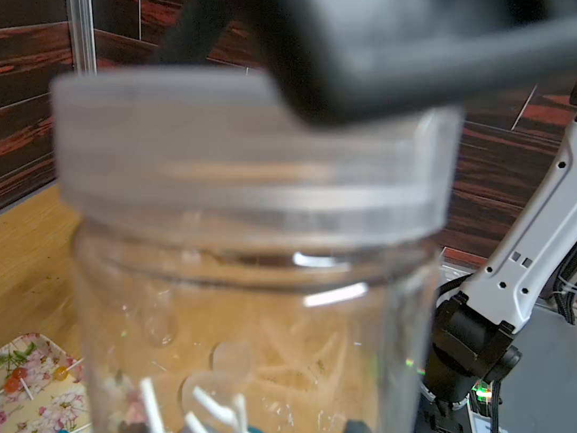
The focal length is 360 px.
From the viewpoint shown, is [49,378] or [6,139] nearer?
[49,378]

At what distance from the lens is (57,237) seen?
0.55 metres

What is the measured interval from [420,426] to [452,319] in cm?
12.7

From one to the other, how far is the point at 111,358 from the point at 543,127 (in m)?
0.72

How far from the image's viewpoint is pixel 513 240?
39.1 cm

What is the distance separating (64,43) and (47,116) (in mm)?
135

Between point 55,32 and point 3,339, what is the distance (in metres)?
0.53

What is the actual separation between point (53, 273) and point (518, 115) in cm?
76.1

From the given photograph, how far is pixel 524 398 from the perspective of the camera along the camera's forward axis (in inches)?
20.51

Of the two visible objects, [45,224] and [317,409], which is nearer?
[317,409]

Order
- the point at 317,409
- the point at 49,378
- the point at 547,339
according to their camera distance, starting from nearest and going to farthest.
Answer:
the point at 317,409 < the point at 49,378 < the point at 547,339

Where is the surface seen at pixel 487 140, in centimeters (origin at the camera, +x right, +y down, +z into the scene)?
(32.2, -11.4, 65.5)

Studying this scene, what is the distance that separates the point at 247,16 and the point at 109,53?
771 mm

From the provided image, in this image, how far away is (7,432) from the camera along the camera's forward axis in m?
0.31

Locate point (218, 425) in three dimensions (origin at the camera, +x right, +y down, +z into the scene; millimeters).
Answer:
(-12, 34, 60)

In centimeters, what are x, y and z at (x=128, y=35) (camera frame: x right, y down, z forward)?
(-31.1, -32.5, 67.2)

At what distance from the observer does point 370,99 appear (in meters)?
0.07

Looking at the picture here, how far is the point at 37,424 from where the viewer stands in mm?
322

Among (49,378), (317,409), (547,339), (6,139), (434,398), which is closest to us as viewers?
(317,409)

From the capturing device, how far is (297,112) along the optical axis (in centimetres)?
6.5

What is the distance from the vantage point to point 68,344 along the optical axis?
0.41 m

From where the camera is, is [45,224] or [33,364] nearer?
[33,364]

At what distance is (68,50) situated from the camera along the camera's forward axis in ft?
2.19
